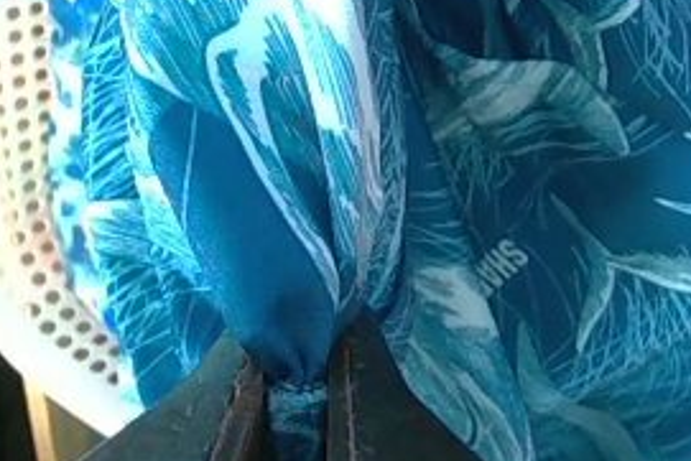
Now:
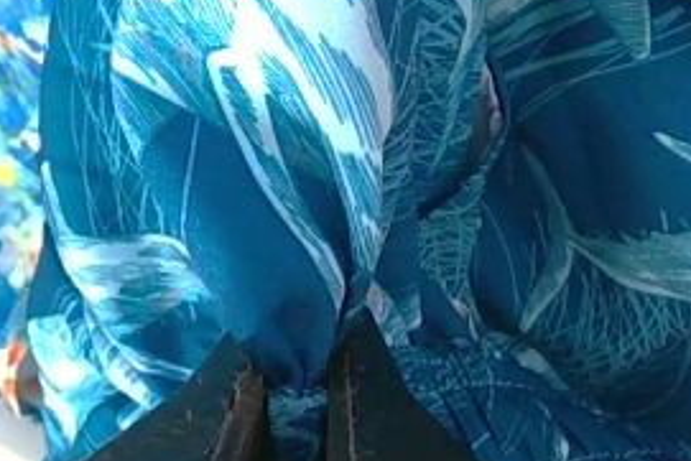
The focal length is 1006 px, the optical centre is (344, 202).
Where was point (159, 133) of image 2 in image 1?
moved
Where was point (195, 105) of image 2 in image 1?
moved
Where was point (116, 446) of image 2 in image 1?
on the gripper
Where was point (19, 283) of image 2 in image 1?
hidden
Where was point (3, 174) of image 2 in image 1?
hidden
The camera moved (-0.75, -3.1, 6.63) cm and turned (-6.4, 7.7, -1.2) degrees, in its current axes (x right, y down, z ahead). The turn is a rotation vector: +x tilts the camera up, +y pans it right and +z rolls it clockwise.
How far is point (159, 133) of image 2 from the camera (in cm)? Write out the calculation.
Same point in image 1: it moved, so can't triangulate
Depth ≈ 12.3 cm
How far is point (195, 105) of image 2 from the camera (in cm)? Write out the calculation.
Same point in image 1: it moved, so can't triangulate
Depth ≈ 12.0 cm
